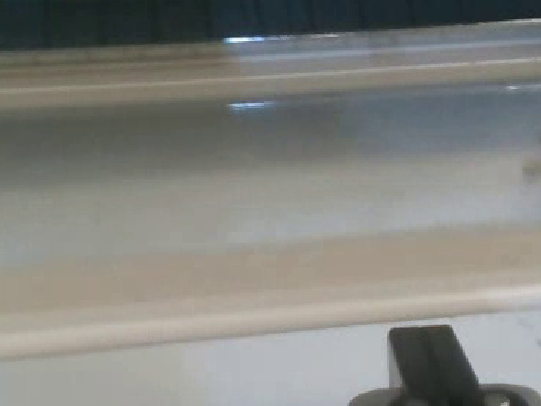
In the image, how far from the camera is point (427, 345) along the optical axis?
16.0 cm

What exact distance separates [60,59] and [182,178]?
79mm

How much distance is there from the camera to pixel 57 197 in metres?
0.389

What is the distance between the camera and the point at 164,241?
385 mm

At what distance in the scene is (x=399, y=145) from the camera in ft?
1.356

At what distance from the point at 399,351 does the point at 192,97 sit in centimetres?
26.8

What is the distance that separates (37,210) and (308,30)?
153 mm

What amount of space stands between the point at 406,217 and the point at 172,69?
0.416 ft

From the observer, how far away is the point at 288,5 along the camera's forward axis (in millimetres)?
434

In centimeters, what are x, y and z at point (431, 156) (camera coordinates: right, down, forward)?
(7.5, -2.2, 41.3)

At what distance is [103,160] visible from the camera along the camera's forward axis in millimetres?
398

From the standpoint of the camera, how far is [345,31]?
42.9 cm

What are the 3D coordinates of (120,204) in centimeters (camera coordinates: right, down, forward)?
(-6.6, 0.1, 39.0)

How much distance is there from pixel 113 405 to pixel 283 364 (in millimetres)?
72

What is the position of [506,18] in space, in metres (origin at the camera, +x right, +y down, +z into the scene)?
(0.115, -0.090, 0.438)

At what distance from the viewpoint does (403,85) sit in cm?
42.1

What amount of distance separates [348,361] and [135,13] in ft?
0.629

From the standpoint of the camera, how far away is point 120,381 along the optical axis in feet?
1.176
